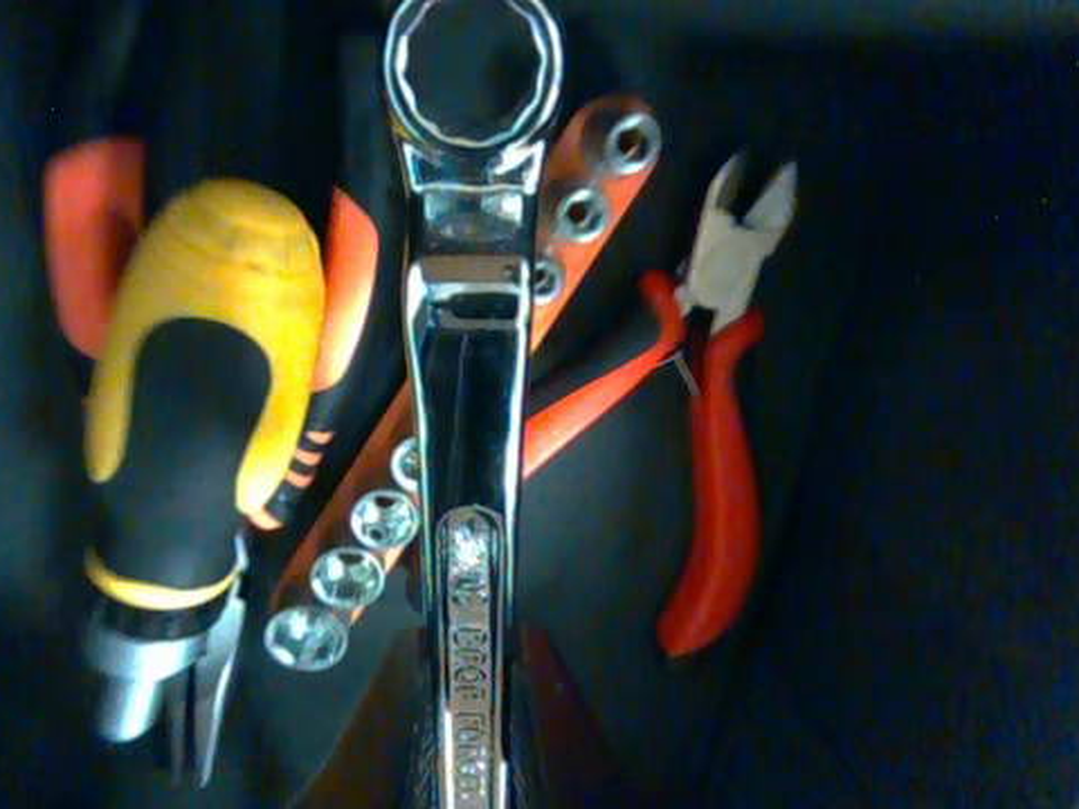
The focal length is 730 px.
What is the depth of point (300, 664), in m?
0.142
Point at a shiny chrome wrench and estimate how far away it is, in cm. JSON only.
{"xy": [468, 167], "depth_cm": 7.1}
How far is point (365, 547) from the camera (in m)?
0.134
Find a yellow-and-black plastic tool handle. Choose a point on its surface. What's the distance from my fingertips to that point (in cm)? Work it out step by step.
Where the fingertips would meet: at (470, 664), depth ≈ 9.5 cm
Yellow-and-black plastic tool handle: at (198, 396), depth ≈ 10.2 cm
Ahead = object depth - fingertip depth = 10.2 - 9.5 = 0.7 cm
Right of the fingertips ≈ -3.8 cm
Down from the fingertips ≈ -3.5 cm
Distance = √(ahead² + right² + down²) = √(0.7² + (-3.8)² + (-3.5)²) = 5.2 cm
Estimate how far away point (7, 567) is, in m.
0.156
